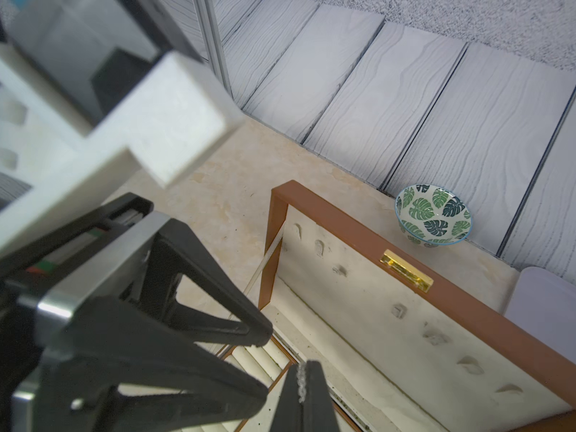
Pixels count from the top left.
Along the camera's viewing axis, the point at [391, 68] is 0.417 meters out.
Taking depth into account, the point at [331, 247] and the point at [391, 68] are 0.368 meters apart.
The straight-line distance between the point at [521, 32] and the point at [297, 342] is 0.466 meters.
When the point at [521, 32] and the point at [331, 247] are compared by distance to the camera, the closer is the point at [331, 247].
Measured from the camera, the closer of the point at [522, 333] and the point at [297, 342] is the point at [522, 333].
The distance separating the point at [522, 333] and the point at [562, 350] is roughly 0.310 meters.
